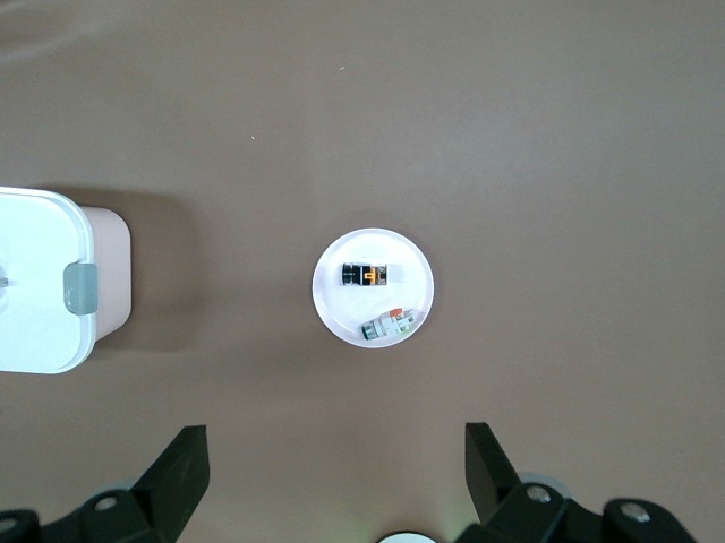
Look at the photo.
Please tell me the depth of the spot at (x=233, y=453) as seen from the camera. Reply in plain English.
Answer: The camera is separated from the spot at (x=233, y=453) by 29.0 inches.
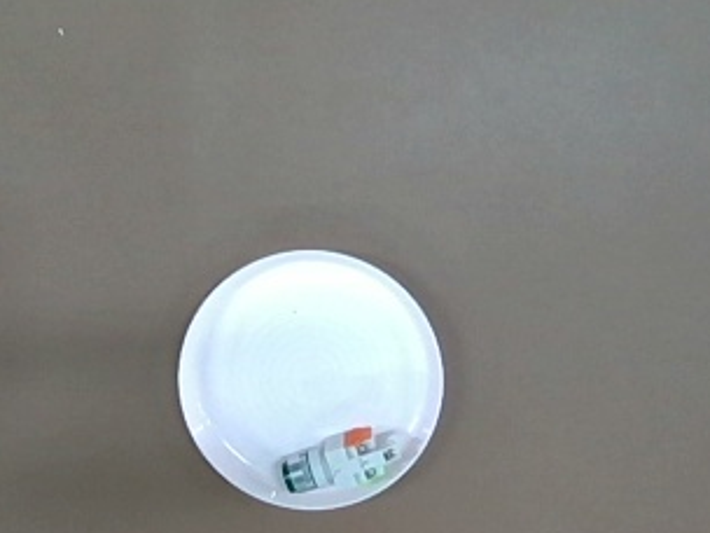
Please tell me the depth of the spot at (x=536, y=337) as seen from the camera. Reply in plain English.
Answer: The camera is separated from the spot at (x=536, y=337) by 25.1 inches.
